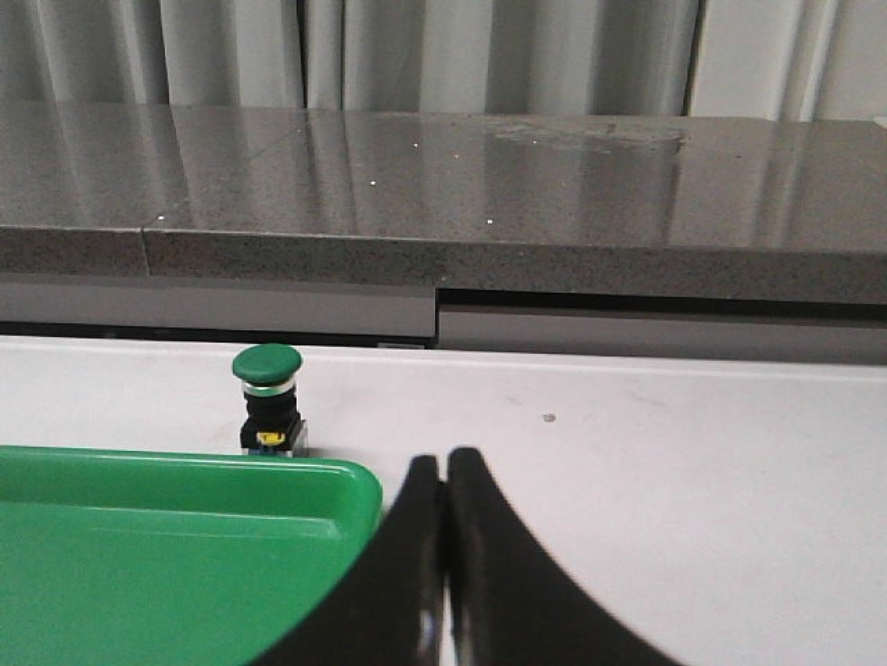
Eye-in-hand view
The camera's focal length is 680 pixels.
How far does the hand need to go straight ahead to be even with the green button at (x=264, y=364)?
24.8 centimeters
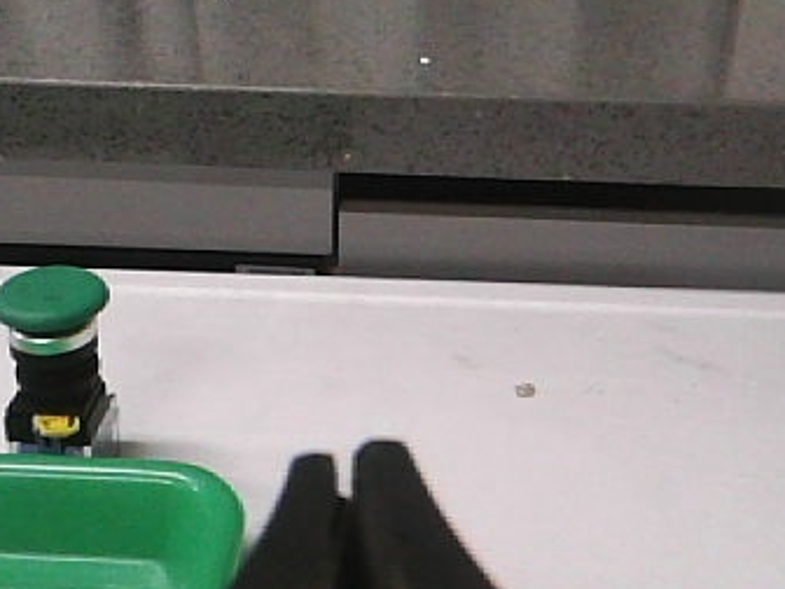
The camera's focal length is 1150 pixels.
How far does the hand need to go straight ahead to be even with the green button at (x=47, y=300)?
24.9 centimeters
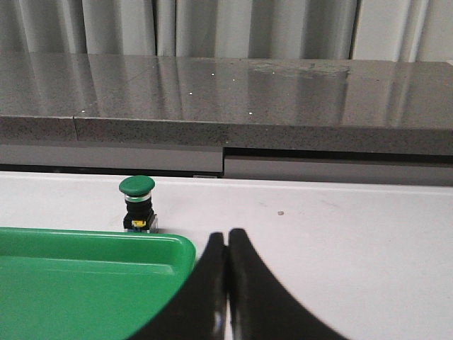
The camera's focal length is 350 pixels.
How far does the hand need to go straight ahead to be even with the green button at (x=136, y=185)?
25.0 centimeters
